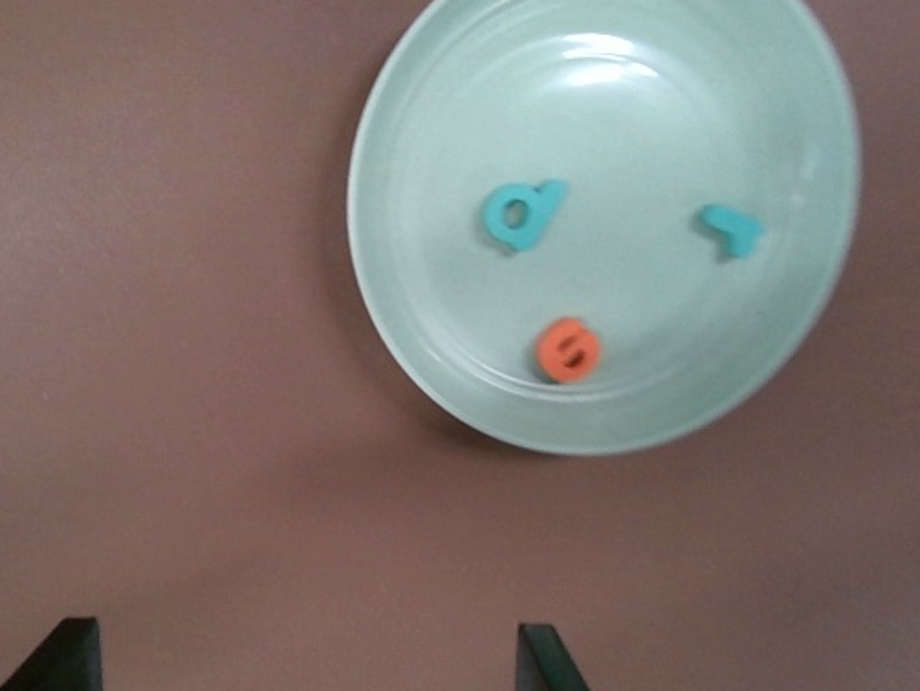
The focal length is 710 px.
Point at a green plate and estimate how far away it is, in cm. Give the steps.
Location: (653, 74)
Opposite edges: (349, 196), (856, 196)
Span in the image = 856 - 349 = 507 px
True span: about 19.7 cm
Depth = focal length * true span / span in the image = 710 * 19.7 / 507 = 27.6 cm
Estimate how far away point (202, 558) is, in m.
0.324
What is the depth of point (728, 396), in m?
0.293
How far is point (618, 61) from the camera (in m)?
0.278
